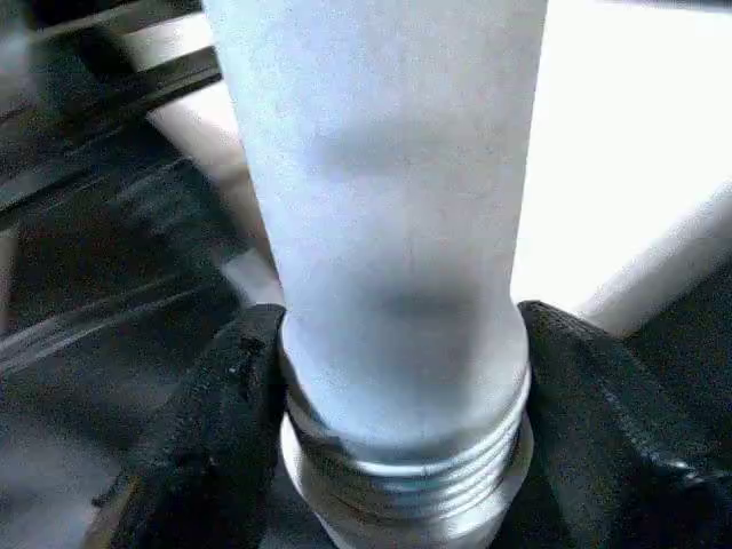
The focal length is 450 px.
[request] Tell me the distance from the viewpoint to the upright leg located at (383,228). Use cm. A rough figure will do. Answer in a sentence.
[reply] The upright leg located at (383,228) has a depth from the camera of 6 centimeters.
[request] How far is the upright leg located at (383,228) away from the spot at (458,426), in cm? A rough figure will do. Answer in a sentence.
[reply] As the crow flies, the upright leg located at (383,228) to the spot at (458,426) is 4 centimeters.
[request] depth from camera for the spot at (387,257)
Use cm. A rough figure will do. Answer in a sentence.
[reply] Looking through the camera, the spot at (387,257) is about 6 centimeters away.
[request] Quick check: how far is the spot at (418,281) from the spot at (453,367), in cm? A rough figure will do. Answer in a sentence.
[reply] The distance of the spot at (418,281) from the spot at (453,367) is about 2 centimeters.
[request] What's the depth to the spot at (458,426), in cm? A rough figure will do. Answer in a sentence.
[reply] The spot at (458,426) lies at roughly 8 centimeters from the camera.
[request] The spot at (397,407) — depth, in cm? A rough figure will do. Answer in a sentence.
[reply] The distance from the camera to the spot at (397,407) is 7 centimeters.
